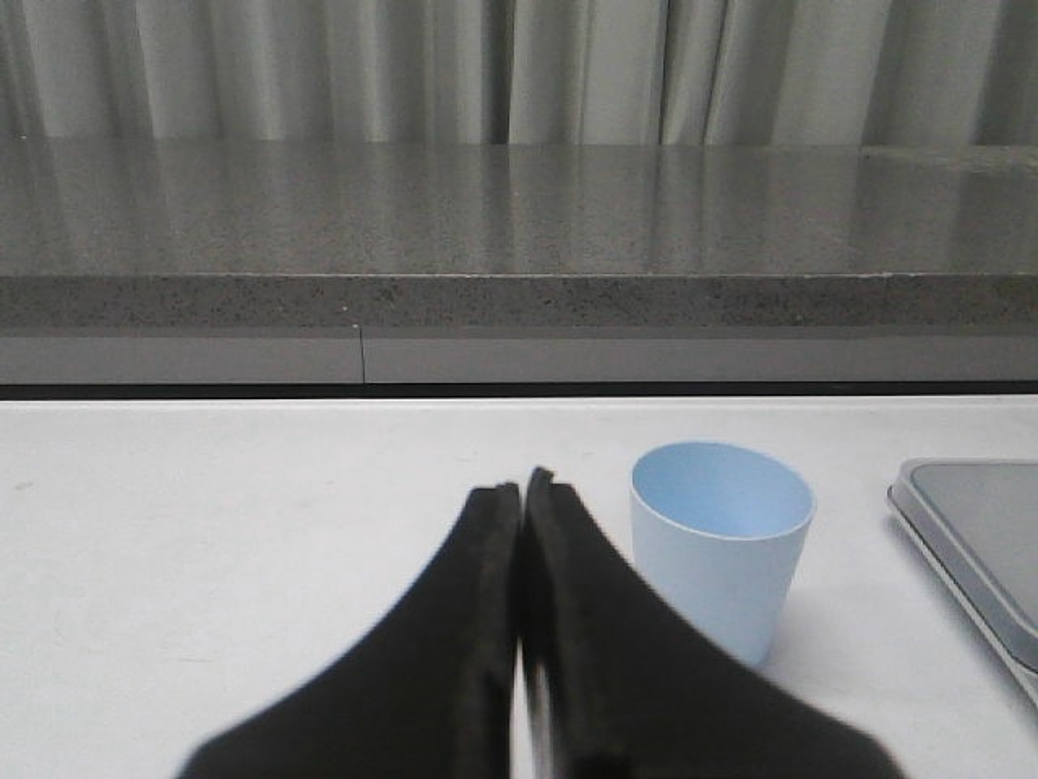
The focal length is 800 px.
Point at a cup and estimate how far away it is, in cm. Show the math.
Position in the image: (722, 547)
Opposite edges: (631, 519), (793, 571)
Span in pixels = sqrt((793 - 631)^2 + (571 - 519)^2) = 170 px
True span: about 6.7 cm
Distance from the camera = focal length * true span / span in pixels = 800 * 6.7 / 170 = 31.5 cm
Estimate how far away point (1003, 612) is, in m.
0.342
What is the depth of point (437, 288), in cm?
53.1
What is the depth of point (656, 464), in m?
0.366
